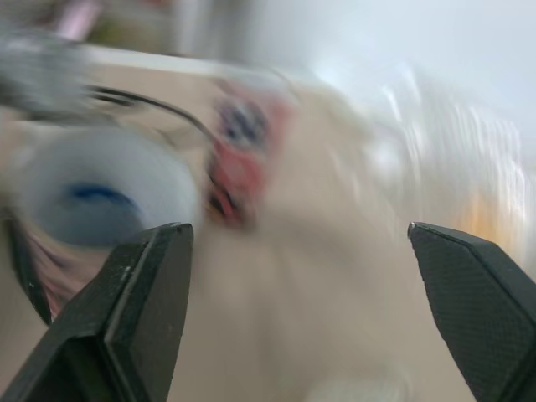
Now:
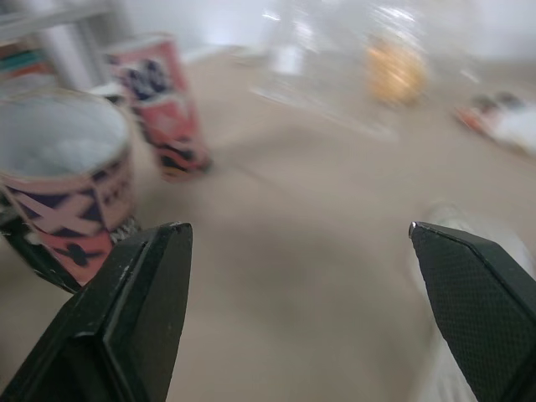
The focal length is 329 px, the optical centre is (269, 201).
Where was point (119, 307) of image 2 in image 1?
on the gripper
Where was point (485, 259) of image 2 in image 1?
on the gripper
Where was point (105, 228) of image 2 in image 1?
hidden
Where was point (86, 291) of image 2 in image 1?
on the gripper
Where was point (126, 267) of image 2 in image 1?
on the gripper
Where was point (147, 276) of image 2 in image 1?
on the gripper
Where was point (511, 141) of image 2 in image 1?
out of view
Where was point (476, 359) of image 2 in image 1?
on the gripper
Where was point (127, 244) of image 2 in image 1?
on the gripper
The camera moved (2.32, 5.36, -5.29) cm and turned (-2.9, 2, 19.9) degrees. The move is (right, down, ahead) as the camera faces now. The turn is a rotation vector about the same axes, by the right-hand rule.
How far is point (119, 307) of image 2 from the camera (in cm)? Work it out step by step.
Same point in image 1: it moves with the camera, so can't triangulate
Depth by eye ≈ 5.7 cm
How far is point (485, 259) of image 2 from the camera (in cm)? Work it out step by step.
Same point in image 1: it moves with the camera, so can't triangulate
Depth by eye ≈ 7.0 cm
